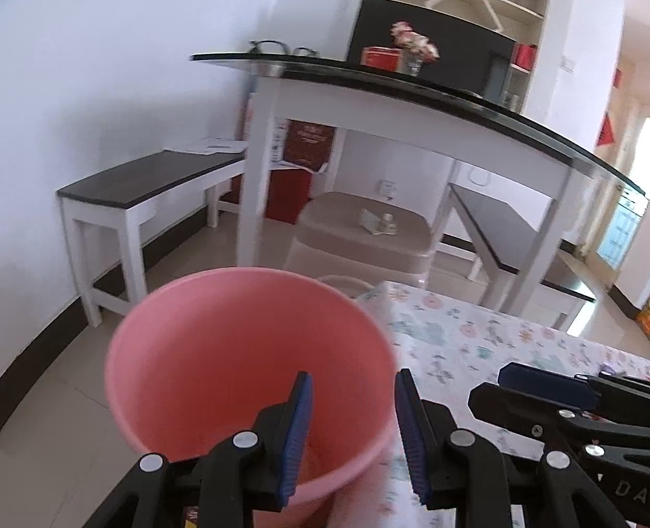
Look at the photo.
Along the camera's viewing axis, the point at (596,210) is 235.3 centimetres out.
The point at (276,261) is at a depth of 139.4 centimetres.
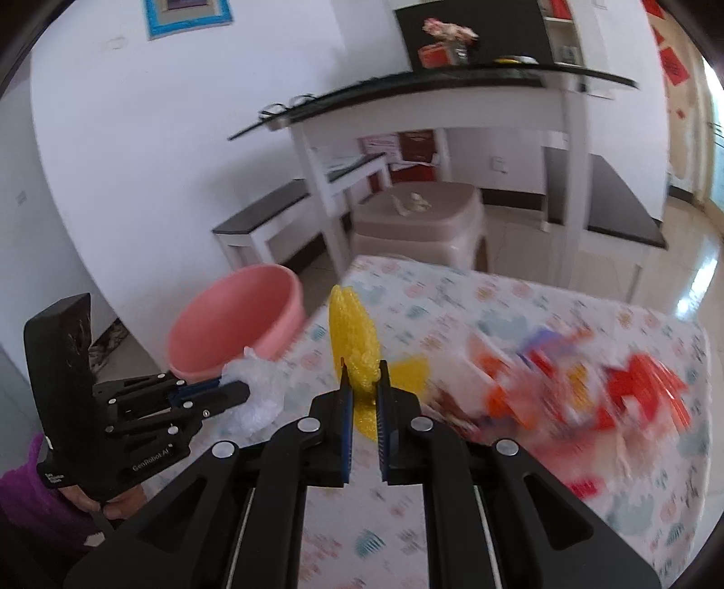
Along the camera's viewing axis, the point at (252,310) is 45.3 centimetres out.
The point at (591,345) is at a depth of 12.4 centimetres.
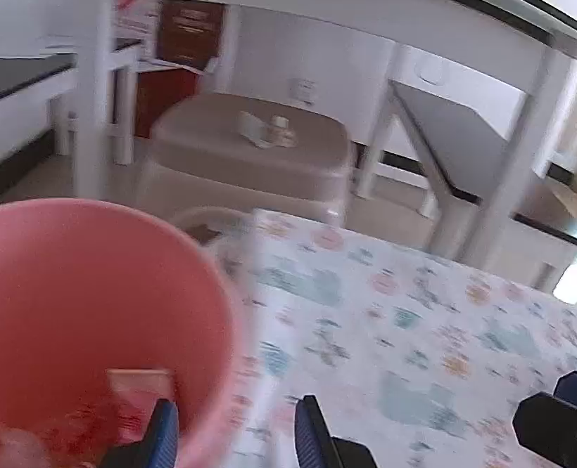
Along the camera's viewing axis, the point at (187,337) is 24.6 centimetres out.
The point at (543,258) is at a depth of 68.3 centimetres.
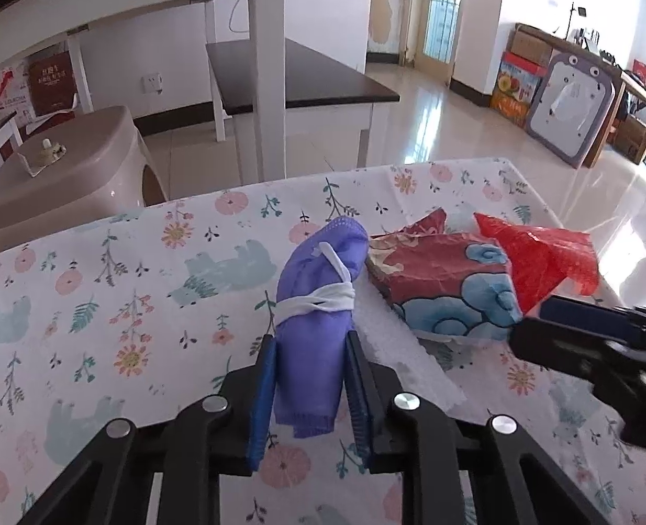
Along the camera's viewing axis, the point at (373,456) is 6.7 centimetres out.
The point at (289,166) is at a depth of 120.9 centimetres.
